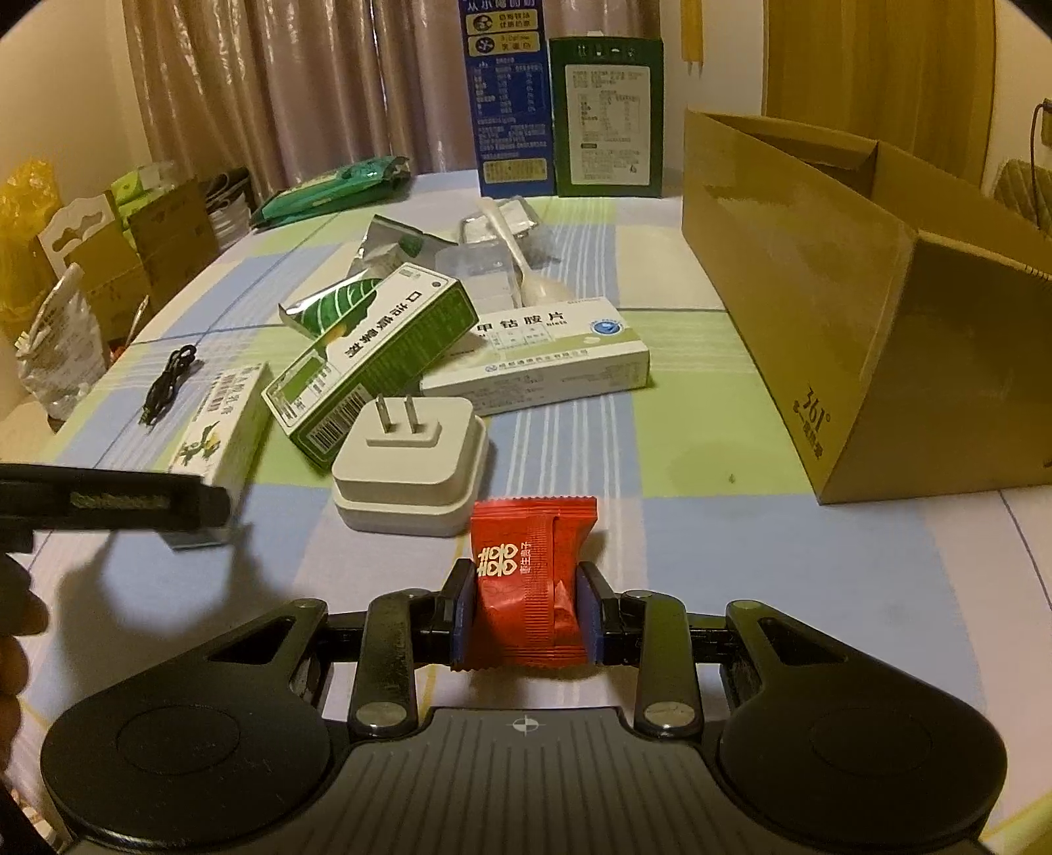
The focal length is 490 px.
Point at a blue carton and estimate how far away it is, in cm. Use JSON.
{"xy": [507, 99], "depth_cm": 44.5}
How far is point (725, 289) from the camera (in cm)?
31.5
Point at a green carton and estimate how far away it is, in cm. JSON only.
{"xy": [605, 119], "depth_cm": 44.9}
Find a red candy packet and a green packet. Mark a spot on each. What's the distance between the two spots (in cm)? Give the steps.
Red candy packet: at (530, 579), depth ~ 13.1 cm
Green packet: at (329, 191), depth ~ 55.1 cm
Gap across the image ~ 46.4 cm
Depth gap = 55.1 - 13.1 = 42.0 cm
Total distance = sqrt(gap across the image**2 + depth gap**2) = sqrt(46.4**2 + 42.0**2) = 62.6 cm
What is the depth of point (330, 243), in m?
0.487
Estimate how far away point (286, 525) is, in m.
0.212
